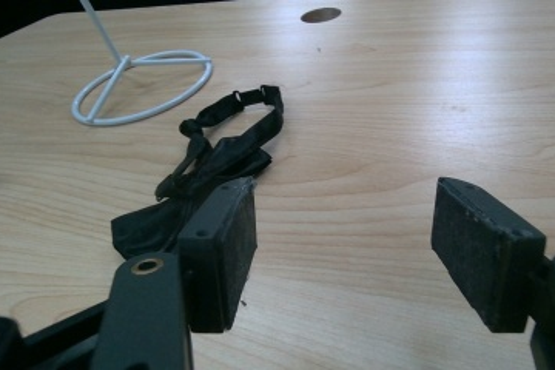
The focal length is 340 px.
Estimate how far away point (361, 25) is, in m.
0.360
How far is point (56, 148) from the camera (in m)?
0.272
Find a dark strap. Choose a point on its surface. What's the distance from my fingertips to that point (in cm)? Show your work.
Where the fingertips would meet: at (344, 204), depth ≈ 11.2 cm
Dark strap: at (147, 227), depth ≈ 17.7 cm
Forward = object depth − fingertip depth = 17.7 − 11.2 = 6.5 cm
Right of the fingertips ≈ -9.9 cm
Down from the fingertips ≈ 1.6 cm
Distance = √(forward² + right² + down²) = √(6.5² + (-9.9)² + 1.6²) = 12.0 cm
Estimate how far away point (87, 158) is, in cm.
25.5
